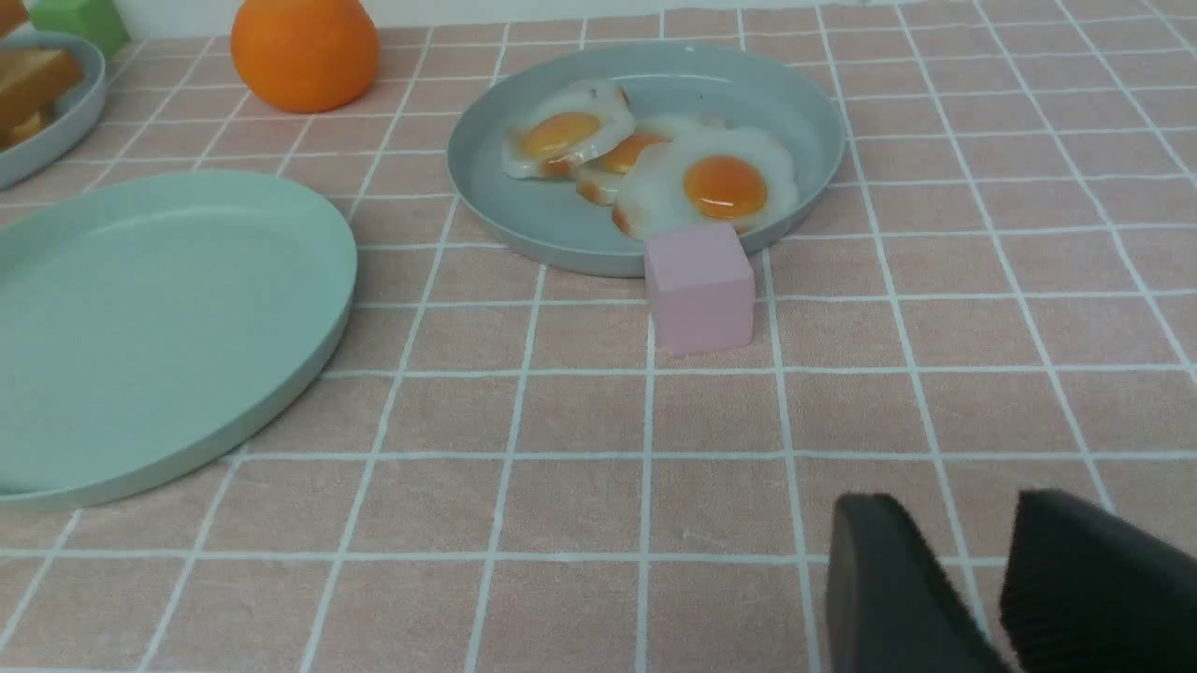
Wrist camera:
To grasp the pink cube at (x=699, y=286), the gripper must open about four centimetres.
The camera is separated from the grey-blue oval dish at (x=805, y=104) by forty-three centimetres.
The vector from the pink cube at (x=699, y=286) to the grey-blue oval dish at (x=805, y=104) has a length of seventeen centimetres.
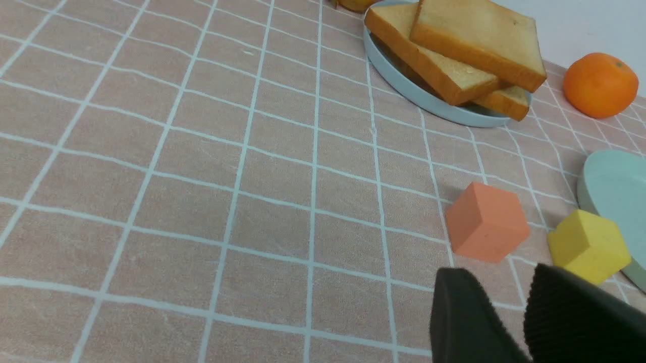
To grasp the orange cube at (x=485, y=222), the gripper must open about six centimetres.
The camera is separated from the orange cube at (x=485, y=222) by twenty-eight centimetres.
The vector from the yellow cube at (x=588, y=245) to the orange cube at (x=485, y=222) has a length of nine centimetres.
